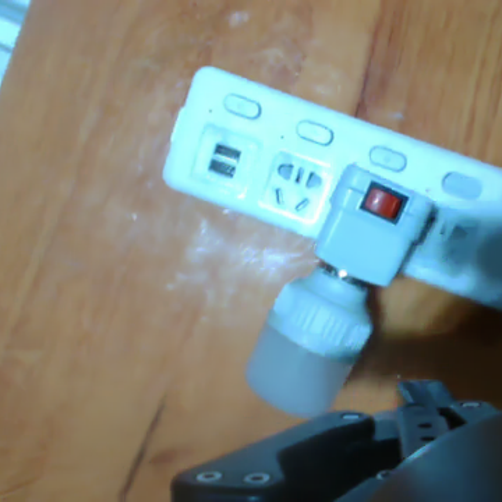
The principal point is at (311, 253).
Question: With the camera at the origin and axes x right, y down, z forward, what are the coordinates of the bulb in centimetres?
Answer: (-0.2, 4.0, 28.4)

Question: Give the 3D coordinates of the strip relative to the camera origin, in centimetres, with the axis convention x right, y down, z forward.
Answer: (-2.7, -6.2, 34.3)

